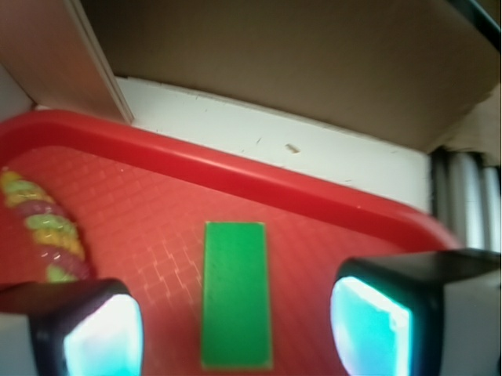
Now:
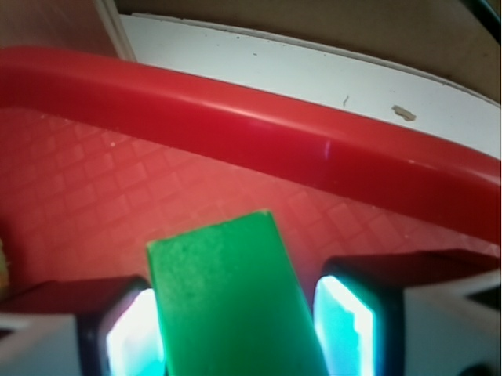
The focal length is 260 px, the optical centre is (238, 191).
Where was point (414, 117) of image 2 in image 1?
[300, 150]
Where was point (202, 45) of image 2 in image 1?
[174, 104]
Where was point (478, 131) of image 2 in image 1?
[344, 157]
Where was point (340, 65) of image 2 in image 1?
[257, 117]
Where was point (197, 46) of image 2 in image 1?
[170, 105]
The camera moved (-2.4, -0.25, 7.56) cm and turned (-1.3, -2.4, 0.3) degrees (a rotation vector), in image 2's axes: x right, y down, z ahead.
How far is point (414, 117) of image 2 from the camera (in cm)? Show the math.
Same point in image 1: (300, 150)
Lens distortion: too large to triangulate
Depth by eye: about 10.6 cm
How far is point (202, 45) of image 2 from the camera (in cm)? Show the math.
Same point in image 1: (174, 104)
Lens distortion: small
With the camera's turn undone = (174, 104) rotated by (1.3, 2.4, -0.3) degrees = (185, 99)
Shift in y = 99 - 45 = 54 px
Pixels from centre = 99 - 191 = -92 px
Depth = (focal length * move down - pixels from centre * move ahead) / shift = (260 * (-0.25) - (-92) * 7.56) / 54 = (-65 - (-695.52)) / 54 = 630.52 / 54 = 11.7 cm
